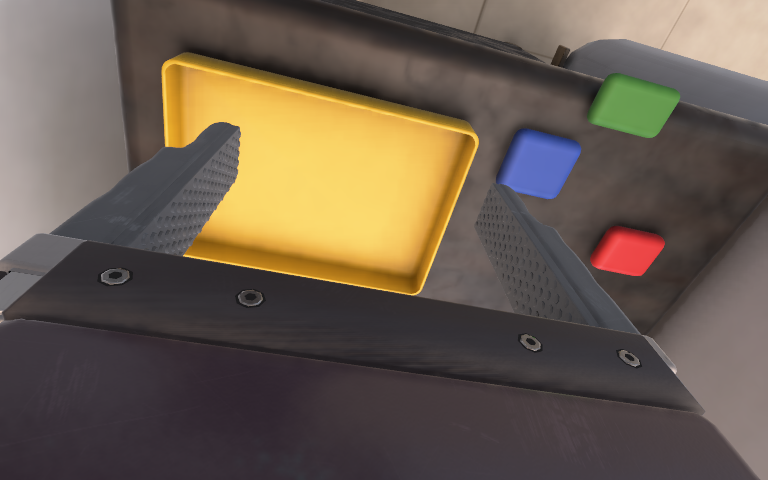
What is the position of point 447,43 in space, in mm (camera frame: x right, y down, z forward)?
(46, -142, 296)

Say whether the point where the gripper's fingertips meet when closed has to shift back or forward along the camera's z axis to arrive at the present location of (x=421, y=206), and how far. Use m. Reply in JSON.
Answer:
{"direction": "forward", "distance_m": 0.173}

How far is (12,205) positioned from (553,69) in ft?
2.13

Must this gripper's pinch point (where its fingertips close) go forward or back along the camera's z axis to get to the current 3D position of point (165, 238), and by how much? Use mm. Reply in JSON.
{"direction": "back", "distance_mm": 75}

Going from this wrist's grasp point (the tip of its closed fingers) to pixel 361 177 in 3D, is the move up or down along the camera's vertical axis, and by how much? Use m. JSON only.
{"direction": "up", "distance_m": 0.025}

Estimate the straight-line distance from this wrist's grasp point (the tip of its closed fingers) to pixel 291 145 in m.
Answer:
0.16

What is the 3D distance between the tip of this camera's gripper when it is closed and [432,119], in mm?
132

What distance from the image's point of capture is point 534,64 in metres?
0.31

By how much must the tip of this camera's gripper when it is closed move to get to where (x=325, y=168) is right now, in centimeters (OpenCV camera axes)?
(-4.0, -3.2, 15.1)

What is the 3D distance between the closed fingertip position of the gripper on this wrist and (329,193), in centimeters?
16.9

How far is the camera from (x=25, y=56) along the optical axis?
50.1 centimetres

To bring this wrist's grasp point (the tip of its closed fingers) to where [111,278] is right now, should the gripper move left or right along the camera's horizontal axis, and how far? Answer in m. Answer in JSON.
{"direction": "left", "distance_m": 0.034}

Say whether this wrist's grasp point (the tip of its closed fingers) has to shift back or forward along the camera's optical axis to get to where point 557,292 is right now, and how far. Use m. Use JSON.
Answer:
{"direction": "back", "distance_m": 0.062}

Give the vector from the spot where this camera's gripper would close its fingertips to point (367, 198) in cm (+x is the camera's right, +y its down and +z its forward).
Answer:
(-0.6, -0.9, 16.8)

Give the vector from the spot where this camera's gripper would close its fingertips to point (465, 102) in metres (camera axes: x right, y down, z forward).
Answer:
(0.070, -0.078, 0.127)

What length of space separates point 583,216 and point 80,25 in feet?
2.34

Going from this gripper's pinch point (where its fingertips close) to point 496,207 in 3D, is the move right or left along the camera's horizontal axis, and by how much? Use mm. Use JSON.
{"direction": "right", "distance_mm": 56}

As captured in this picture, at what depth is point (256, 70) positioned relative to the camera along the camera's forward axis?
28.6 cm

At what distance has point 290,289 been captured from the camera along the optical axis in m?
0.07

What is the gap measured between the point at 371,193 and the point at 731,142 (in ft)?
0.97
